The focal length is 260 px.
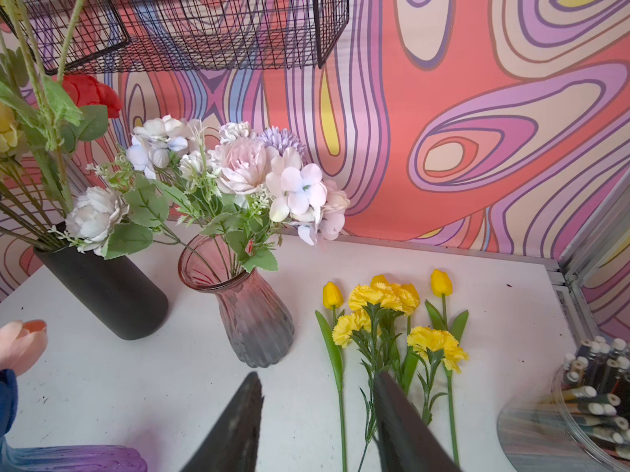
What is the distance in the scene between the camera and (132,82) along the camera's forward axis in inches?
21.06

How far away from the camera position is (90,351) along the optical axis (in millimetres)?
489

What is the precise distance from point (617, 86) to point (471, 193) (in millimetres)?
206

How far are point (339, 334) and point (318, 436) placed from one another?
0.128 meters

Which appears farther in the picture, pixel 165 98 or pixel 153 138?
pixel 165 98

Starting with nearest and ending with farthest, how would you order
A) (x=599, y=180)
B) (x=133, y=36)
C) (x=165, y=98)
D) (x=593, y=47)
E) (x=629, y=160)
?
1. (x=593, y=47)
2. (x=629, y=160)
3. (x=599, y=180)
4. (x=133, y=36)
5. (x=165, y=98)

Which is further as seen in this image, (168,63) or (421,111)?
(168,63)

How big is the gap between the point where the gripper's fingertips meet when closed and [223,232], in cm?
21.0

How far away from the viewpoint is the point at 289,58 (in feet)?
1.402

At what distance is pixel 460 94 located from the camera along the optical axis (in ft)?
1.283

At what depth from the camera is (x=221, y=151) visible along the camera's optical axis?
0.844 feet

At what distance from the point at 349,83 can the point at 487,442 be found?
508 mm

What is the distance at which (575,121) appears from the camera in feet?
1.209

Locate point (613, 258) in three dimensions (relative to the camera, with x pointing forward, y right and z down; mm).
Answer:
(410, 466, 33)

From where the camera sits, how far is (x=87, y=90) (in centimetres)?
39.3

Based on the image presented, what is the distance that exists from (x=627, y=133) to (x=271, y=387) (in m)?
0.605

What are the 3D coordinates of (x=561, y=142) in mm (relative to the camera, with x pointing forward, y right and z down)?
(390, 367, -130)

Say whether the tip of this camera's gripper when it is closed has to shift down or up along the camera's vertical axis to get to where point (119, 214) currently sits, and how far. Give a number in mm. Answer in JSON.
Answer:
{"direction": "up", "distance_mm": 72}

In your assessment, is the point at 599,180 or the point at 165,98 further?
the point at 165,98

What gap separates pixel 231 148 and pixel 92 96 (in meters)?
0.327

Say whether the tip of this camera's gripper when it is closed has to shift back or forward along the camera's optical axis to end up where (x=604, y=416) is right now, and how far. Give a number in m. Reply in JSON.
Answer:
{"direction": "forward", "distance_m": 0.103}

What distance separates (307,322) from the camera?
1.555ft

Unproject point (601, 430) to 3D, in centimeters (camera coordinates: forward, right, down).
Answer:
(19.8, 21.5, 13.6)

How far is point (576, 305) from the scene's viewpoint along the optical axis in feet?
1.483

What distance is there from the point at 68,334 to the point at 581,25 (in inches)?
36.19

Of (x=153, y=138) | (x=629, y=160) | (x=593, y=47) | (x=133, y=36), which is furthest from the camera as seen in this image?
(x=133, y=36)

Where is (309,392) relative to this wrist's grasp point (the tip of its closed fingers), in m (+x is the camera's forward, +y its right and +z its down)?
(0.302, -0.009, 0.169)
